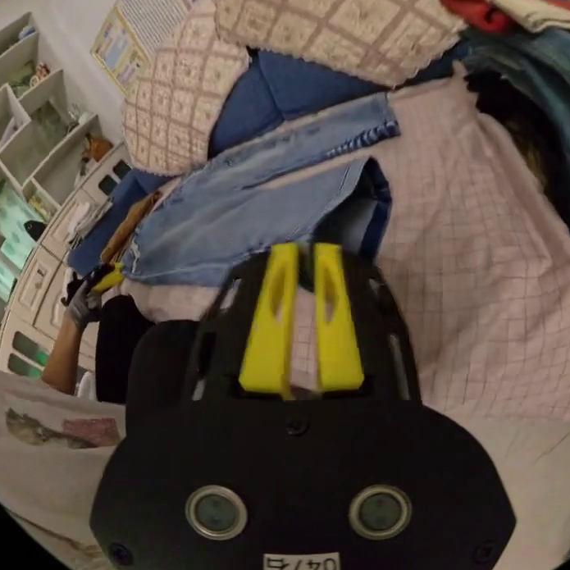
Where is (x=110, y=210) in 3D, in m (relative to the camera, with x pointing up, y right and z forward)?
(0.449, -1.217, 1.288)

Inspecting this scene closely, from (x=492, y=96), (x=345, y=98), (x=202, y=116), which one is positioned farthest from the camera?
(x=202, y=116)

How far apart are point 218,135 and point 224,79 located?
24.4 cm

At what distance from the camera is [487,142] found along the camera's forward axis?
0.788 ft

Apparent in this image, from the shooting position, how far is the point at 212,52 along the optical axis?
598 mm

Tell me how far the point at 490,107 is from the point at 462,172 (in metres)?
0.158

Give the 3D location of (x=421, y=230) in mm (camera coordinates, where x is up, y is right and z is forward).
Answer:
(69, 180, 264)

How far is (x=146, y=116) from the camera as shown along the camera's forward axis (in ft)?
3.131

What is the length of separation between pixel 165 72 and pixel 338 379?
1.347m

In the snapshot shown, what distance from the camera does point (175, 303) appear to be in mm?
527

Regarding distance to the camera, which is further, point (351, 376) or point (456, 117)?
point (456, 117)

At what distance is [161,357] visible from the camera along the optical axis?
0.993ft

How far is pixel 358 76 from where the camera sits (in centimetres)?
46.2

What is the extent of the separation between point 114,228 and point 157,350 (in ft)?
4.850

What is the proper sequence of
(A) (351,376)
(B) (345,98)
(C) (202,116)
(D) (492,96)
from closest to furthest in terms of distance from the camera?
(A) (351,376) → (D) (492,96) → (B) (345,98) → (C) (202,116)

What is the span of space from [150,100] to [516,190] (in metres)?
1.515

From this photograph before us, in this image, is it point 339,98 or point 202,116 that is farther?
point 202,116

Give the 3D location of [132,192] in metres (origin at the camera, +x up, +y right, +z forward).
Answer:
(0.607, -1.119, 1.382)

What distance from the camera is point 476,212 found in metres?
0.221

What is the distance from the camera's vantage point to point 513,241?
0.178m

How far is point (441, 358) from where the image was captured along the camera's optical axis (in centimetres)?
20.5

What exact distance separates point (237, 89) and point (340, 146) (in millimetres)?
593

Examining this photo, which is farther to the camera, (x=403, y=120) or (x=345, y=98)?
(x=345, y=98)
